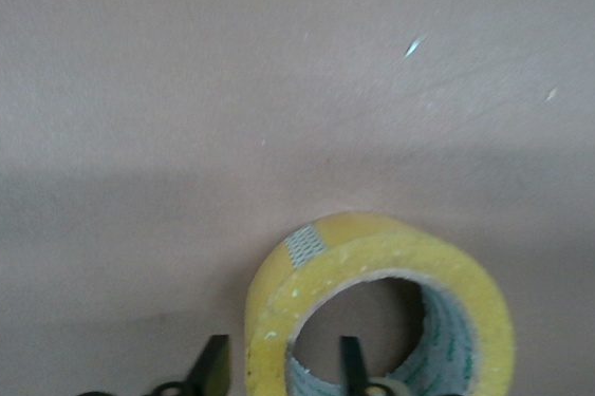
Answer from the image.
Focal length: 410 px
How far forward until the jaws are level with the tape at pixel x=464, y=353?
0.8 cm
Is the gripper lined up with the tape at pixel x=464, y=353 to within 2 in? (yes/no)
no
